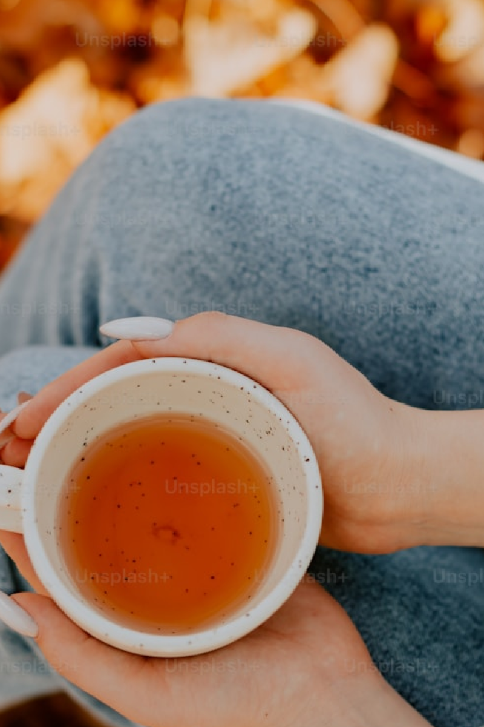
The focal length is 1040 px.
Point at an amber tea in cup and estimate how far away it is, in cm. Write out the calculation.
Location: (168, 523)
Endpoints: (79, 588), (258, 457)
Size in the image = sqrt((258 - 79)^2 + (588 - 457)^2) = 222 px
Physical size ≈ 7.4 cm
Distance from the camera = focal length * physical size / size in the image = 1040 * 7.4 / 222 = 34.7 cm
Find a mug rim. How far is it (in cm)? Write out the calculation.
Location: (206, 633)
Endpoints: (138, 653), (206, 360)
Size in the image = sqrt((206 - 138)^2 + (653 - 360)^2) = 301 px
Physical size ≈ 8.7 cm
Distance from the camera = focal length * physical size / size in the image = 1040 * 8.7 / 301 = 30.1 cm
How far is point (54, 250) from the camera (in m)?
0.448
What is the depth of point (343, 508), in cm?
35.6
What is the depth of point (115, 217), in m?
0.399
